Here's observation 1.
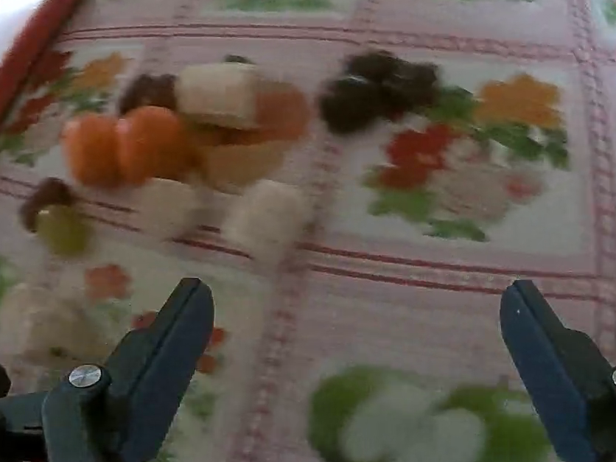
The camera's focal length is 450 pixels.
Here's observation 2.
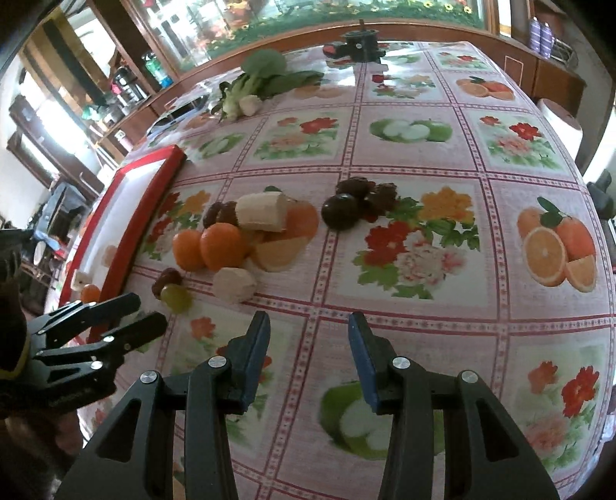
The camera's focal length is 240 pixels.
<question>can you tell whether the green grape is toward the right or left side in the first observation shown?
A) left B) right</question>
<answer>A) left</answer>
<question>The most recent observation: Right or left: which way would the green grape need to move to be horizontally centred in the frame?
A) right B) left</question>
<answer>A) right</answer>
